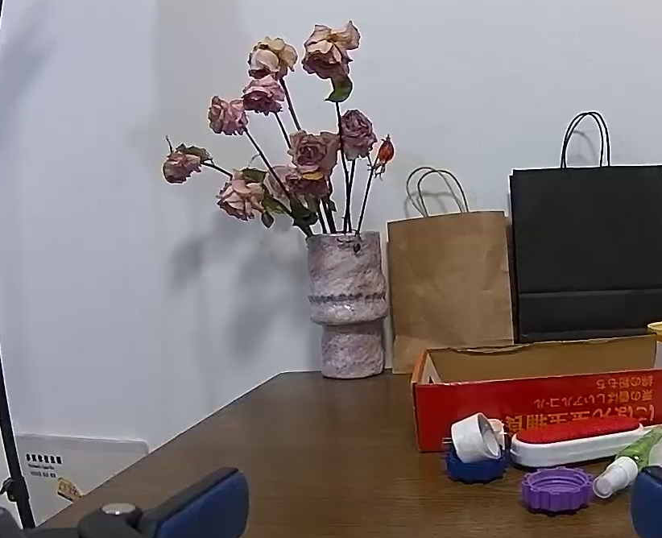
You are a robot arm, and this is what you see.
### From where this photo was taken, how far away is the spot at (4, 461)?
Around 1363 millimetres

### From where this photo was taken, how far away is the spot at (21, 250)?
Around 1311 millimetres

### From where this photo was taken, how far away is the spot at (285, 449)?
Around 626 millimetres

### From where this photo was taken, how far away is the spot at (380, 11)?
Around 1064 millimetres

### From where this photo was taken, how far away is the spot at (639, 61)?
Around 936 millimetres

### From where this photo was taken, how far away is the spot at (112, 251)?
Around 1234 millimetres

